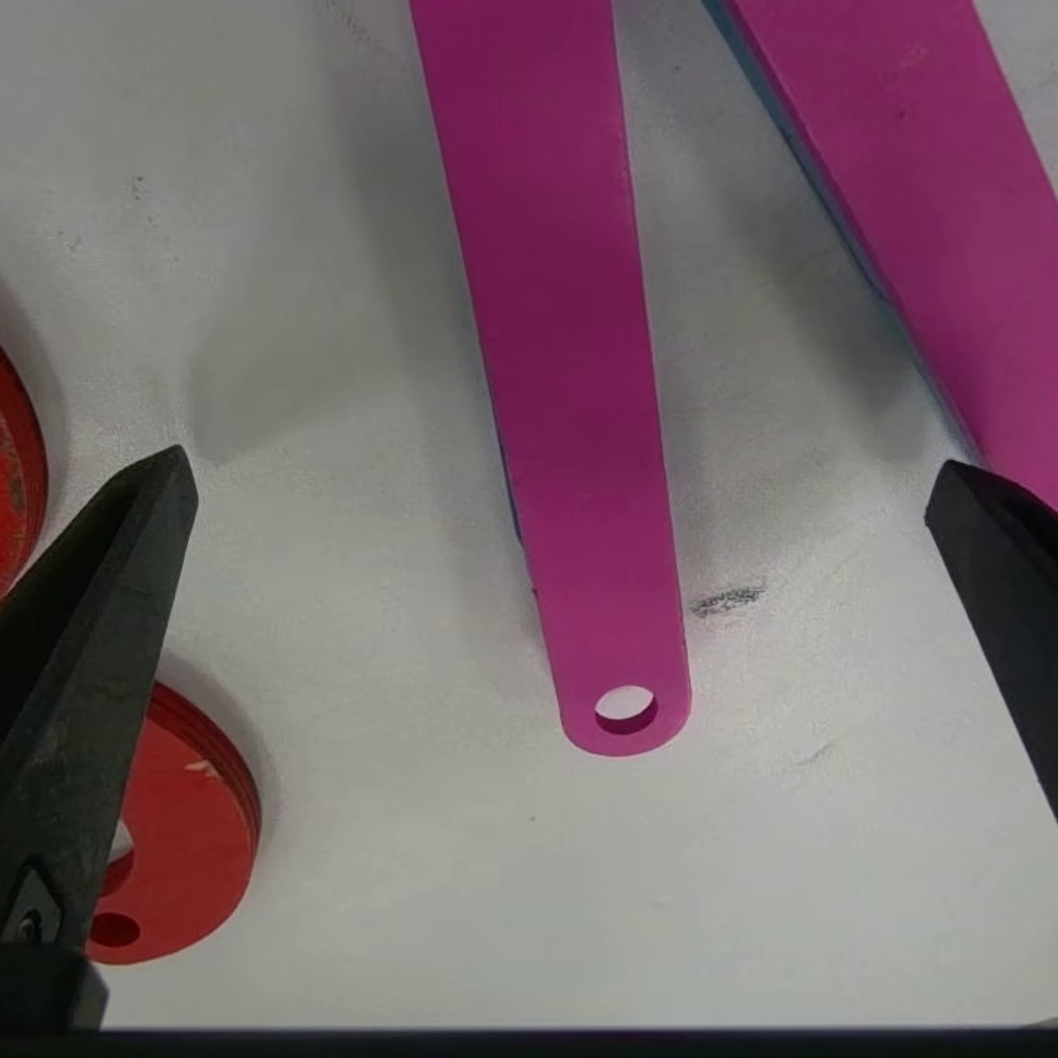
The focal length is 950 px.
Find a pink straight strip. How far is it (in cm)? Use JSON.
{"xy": [516, 53], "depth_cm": 9.5}
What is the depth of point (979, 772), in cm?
16.9
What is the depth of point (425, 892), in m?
0.178
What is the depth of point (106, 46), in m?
0.104
